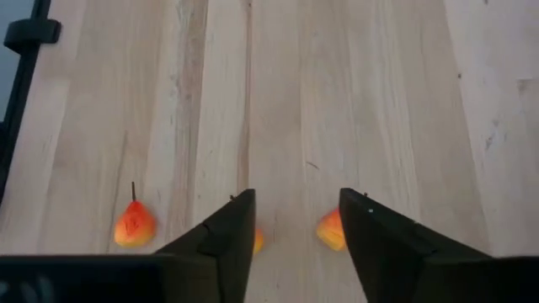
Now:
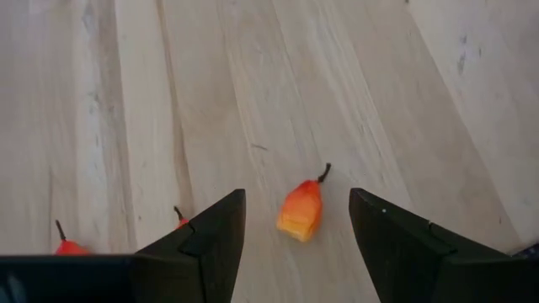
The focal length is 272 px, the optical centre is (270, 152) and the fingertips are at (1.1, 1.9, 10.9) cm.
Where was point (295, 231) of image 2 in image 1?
[336, 242]
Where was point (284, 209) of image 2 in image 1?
[327, 222]
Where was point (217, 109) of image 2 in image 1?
[283, 125]
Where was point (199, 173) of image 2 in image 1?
[256, 173]
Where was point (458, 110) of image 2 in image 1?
[477, 179]
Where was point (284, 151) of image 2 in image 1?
[332, 174]
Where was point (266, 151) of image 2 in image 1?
[317, 170]
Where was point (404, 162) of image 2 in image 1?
[425, 206]
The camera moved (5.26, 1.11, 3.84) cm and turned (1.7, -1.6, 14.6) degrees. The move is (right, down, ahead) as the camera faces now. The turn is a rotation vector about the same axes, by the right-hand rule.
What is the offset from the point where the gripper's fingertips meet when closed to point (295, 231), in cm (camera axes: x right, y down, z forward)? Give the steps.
Match in image 1: (336, 242)
Lens distortion: small
With the camera's turn undone = (336, 242) rotated by (-1.7, 1.6, -14.6) degrees = (367, 231)
Parallax in x = 367 - 295 = 72 px
Pixels from centre = 367 - 270 = 97 px
Depth = (focal length * move right - pixels from centre * move ahead) / parallax = (272 * 5.26 - 97 * 3.84) / 72 = (1430.72 - 372.48) / 72 = 1058.24 / 72 = 14.7 cm
Right of the camera = (x - centre x) * depth / focal length = (295 - 270) * 14.7 / 272 = 1.4 cm
Down from the camera = (y - centre y) * depth / focal length = (231 - 152) * 14.7 / 272 = 4.3 cm
From the fingertips = (right, down, depth) - fingertips = (1.4, 4.3, 14.7) - (1.1, 1.9, 10.9) = (0.3, 2.4, 3.8) cm
If I closed now, would that point be between the fingertips? no
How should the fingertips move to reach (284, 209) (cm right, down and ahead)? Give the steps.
Match in image 1: (327, 222)
Lens distortion: small
With the camera's turn undone = (327, 222) rotated by (-1.7, 1.6, -14.6) degrees = (352, 213)
Parallax in x = 352 - 284 = 68 px
Pixels from centre = 352 - 270 = 82 px
Depth = (focal length * move right - pixels from centre * move ahead) / parallax = (272 * 5.26 - 82 * 3.84) / 68 = (1430.72 - 314.88) / 68 = 1115.84 / 68 = 16.4 cm
Right of the camera = (x - centre x) * depth / focal length = (284 - 270) * 16.4 / 272 = 0.8 cm
Down from the camera = (y - centre y) * depth / focal length = (209 - 152) * 16.4 / 272 = 3.4 cm
From the fingertips = (right, down, depth) - fingertips = (0.8, 3.4, 16.4) - (1.1, 1.9, 10.9) = (-0.3, 1.5, 5.5) cm
If I closed now, would that point be between the fingertips? no
